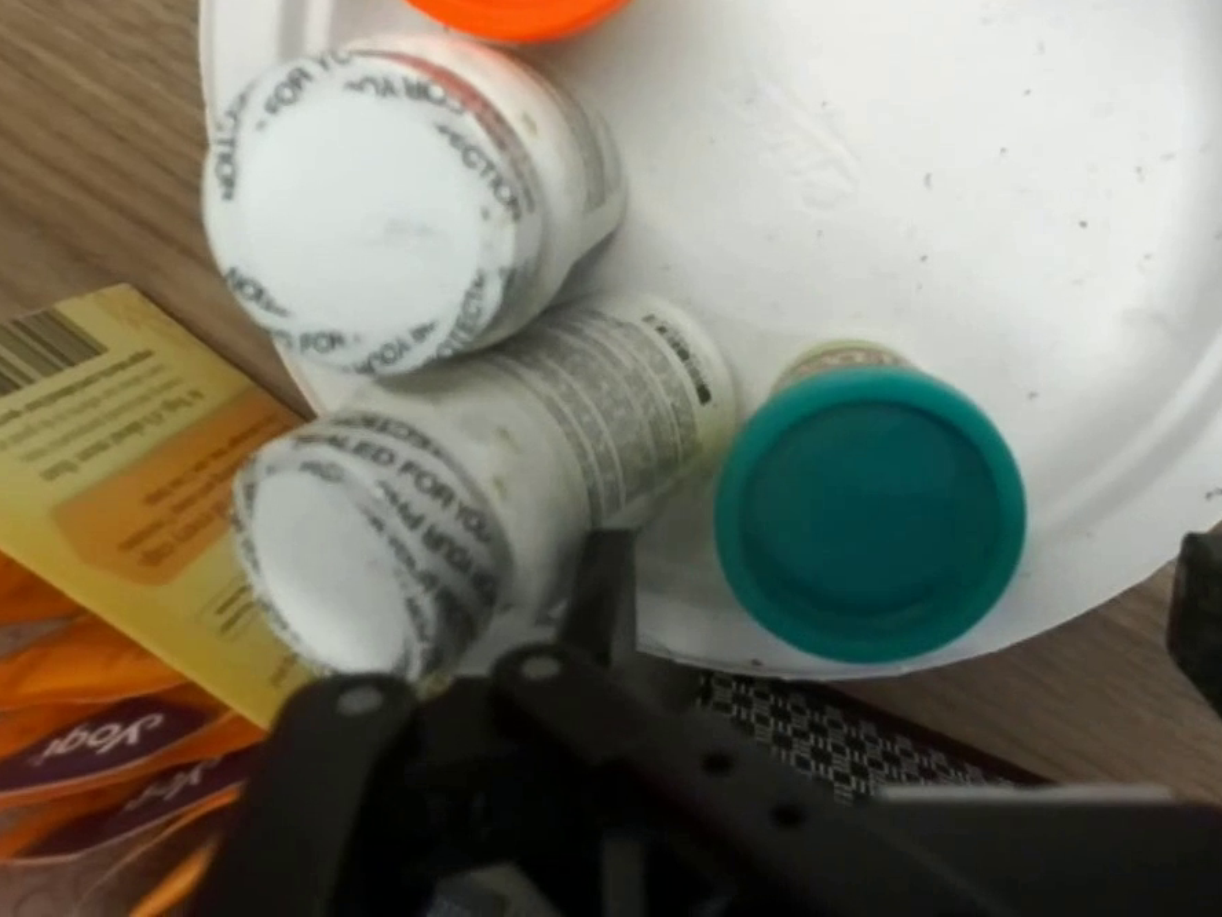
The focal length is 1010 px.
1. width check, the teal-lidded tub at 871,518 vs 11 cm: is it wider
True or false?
False
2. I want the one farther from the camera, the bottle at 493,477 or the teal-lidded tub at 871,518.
The teal-lidded tub
